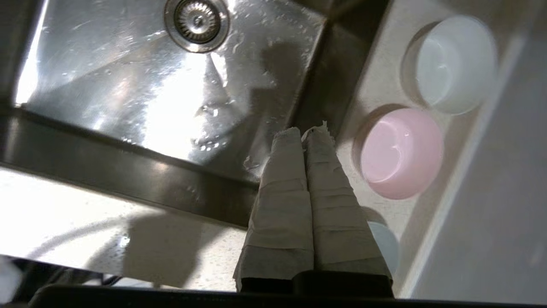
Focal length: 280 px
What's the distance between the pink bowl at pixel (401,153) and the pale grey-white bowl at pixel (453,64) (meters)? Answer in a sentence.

The actual distance between the pink bowl at pixel (401,153) and the pale grey-white bowl at pixel (453,64) is close to 0.146 m.

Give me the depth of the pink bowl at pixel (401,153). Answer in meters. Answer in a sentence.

From the lens, the pink bowl at pixel (401,153) is about 0.398 m away.

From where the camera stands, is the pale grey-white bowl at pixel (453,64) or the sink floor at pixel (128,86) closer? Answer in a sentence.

In the comparison between the pale grey-white bowl at pixel (453,64) and the sink floor at pixel (128,86), the closer to the camera is the pale grey-white bowl.

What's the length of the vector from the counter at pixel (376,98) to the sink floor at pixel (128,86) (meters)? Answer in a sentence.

The sink floor at pixel (128,86) lies at a distance from the counter at pixel (376,98) of about 0.432 m.

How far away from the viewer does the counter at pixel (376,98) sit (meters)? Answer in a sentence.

The counter at pixel (376,98) lies at roughly 0.379 m from the camera.

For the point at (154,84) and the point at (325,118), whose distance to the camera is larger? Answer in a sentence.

As for the point at (154,84) and the point at (325,118), the farther away is the point at (154,84).

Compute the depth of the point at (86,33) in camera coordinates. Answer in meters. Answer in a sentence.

Measured from the camera, the point at (86,33) is 0.476 m away.

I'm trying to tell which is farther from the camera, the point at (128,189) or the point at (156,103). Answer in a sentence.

Measured from the camera, the farther of the point at (128,189) and the point at (156,103) is the point at (156,103).

